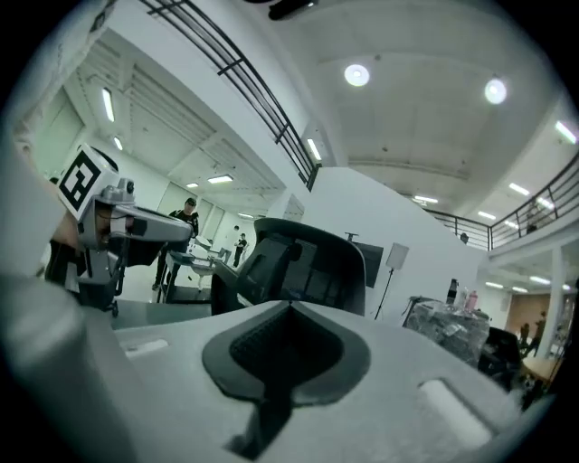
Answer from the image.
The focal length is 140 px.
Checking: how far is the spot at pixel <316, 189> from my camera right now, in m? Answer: I'd say 3.319 m.
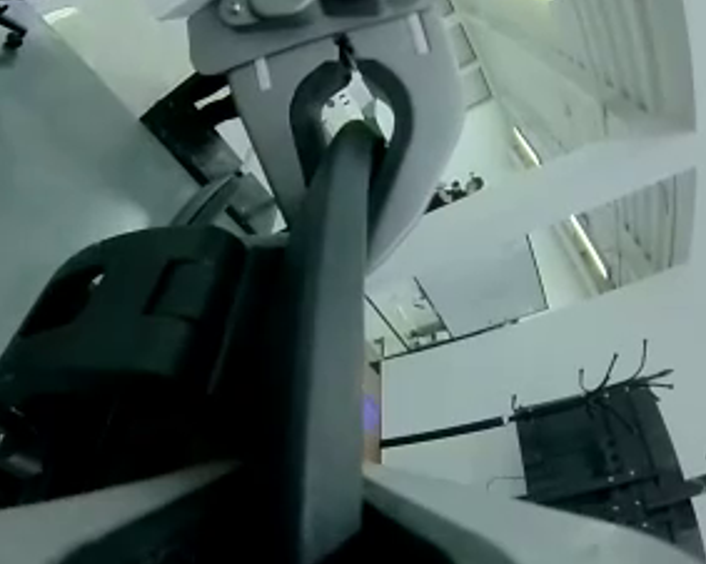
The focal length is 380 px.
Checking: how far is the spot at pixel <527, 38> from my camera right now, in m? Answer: I'd say 3.561 m.
